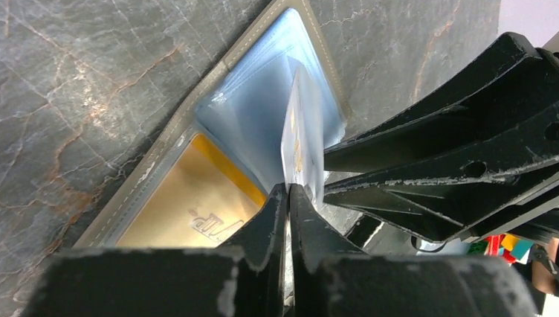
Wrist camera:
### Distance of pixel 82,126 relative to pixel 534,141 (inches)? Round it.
Around 7 inches.

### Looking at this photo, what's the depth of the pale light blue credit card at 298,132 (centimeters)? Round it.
It's roughly 16 centimeters from the lens.

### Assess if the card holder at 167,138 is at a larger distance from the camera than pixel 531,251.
No

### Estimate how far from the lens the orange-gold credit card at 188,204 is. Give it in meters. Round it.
Roughly 0.14 meters from the viewpoint.

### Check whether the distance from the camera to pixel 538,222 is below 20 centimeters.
No

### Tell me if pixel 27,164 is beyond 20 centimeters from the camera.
No

